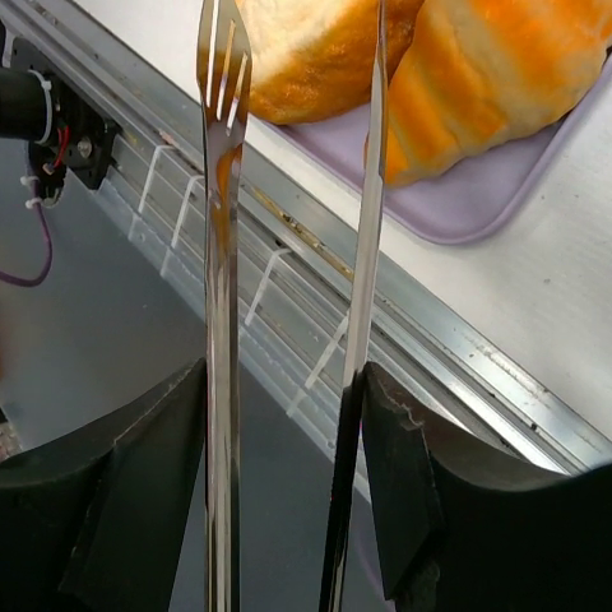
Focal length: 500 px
If the pale oval loaf at (306, 51) were nudged slightly to the right in the image, would the gap between it and the croissant at (497, 77) in the photo shrink?
1. yes
2. no
Answer: 1. yes
Starting at the pale oval loaf at (306, 51) in the picture, which horizontal direction leads toward the croissant at (497, 77), right or left?
1. left
2. right
Answer: 2. right
